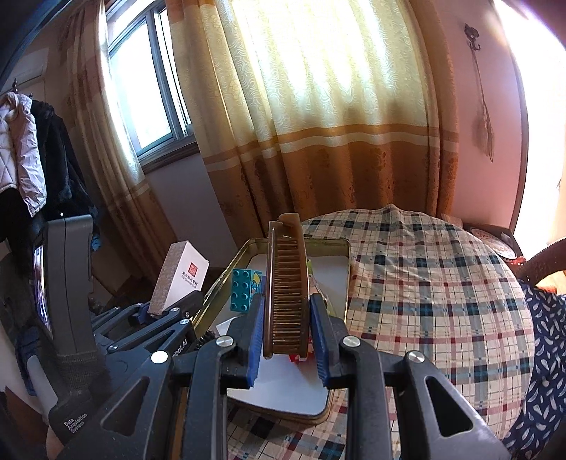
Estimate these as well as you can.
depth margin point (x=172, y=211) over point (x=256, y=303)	1.073 m.
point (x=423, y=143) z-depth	0.536 m.
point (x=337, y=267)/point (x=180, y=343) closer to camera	Point (x=180, y=343).
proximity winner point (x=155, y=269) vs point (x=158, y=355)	Point (x=158, y=355).
